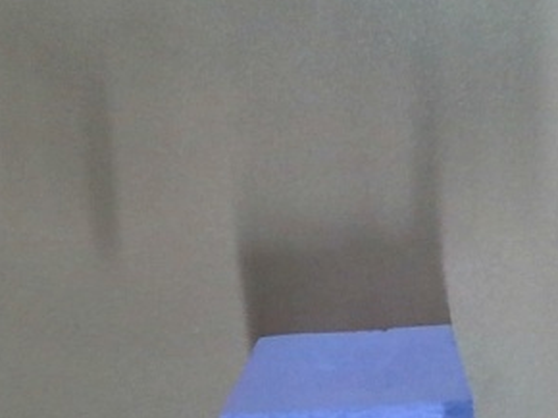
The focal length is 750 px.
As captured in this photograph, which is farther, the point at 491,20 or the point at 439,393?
the point at 491,20

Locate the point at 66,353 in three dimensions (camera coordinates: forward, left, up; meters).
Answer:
(0.238, 0.068, -0.046)

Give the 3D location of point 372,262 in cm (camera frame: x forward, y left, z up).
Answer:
(22.3, -2.8, -1.6)

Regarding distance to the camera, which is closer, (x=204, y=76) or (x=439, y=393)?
(x=439, y=393)

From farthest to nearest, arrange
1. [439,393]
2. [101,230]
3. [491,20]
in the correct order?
[101,230] > [491,20] > [439,393]

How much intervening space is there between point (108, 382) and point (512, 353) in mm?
127

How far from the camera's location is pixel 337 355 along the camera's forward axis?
0.664 feet

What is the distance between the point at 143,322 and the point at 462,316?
0.323 feet

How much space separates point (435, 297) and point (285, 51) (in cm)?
8.5

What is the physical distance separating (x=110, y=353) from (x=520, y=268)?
0.129m

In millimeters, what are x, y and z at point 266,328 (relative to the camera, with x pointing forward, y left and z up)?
(229, 4, -37)

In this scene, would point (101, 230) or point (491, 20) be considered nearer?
point (491, 20)

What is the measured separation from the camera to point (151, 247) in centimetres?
23.0

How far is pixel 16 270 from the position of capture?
23.6 cm

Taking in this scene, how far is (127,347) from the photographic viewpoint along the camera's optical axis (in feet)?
0.773

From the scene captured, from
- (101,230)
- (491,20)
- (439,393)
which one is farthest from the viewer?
(101,230)

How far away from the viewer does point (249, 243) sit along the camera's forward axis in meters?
0.226

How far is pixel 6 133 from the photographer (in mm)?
230

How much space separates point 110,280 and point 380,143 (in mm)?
93

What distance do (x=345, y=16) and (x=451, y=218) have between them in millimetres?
65

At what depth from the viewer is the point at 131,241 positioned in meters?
0.230

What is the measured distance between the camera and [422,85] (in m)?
0.213

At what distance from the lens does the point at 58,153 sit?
229 millimetres
